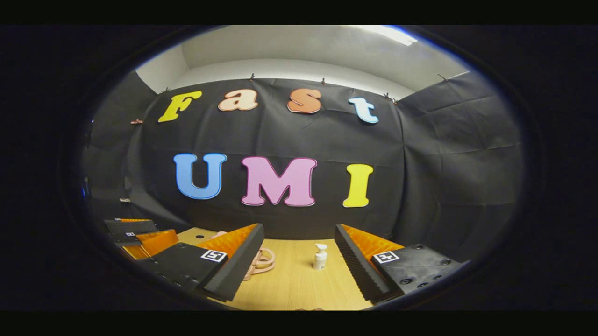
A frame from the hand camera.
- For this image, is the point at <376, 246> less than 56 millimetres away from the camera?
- No
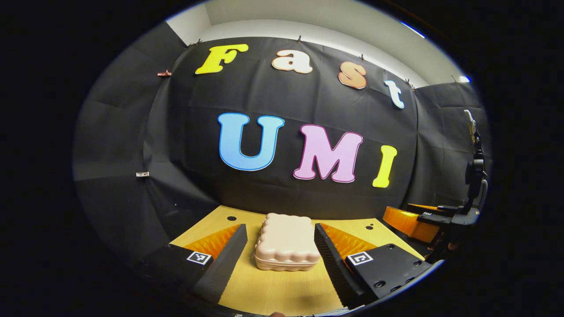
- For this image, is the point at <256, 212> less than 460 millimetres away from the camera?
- No
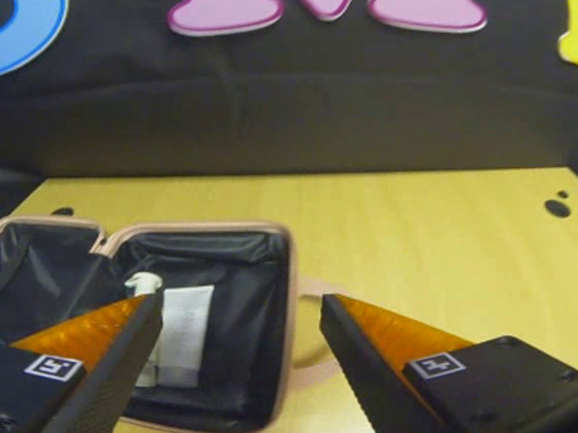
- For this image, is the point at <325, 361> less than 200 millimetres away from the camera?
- No
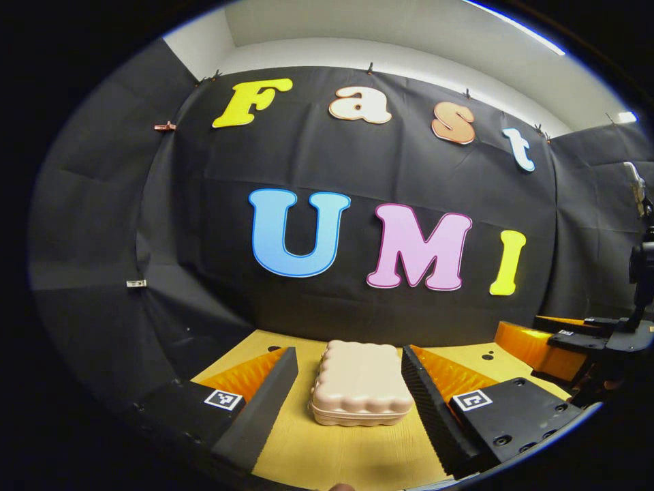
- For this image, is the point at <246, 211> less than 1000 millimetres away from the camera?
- Yes
